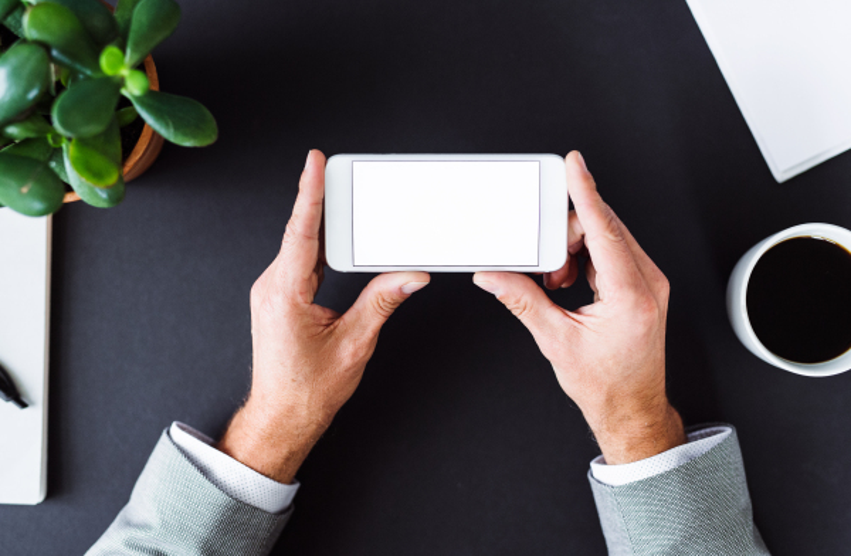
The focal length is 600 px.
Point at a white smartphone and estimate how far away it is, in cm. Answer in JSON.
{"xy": [444, 212], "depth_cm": 34.3}
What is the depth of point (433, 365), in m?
0.408
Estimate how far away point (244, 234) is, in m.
0.406
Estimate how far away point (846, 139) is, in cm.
38.8
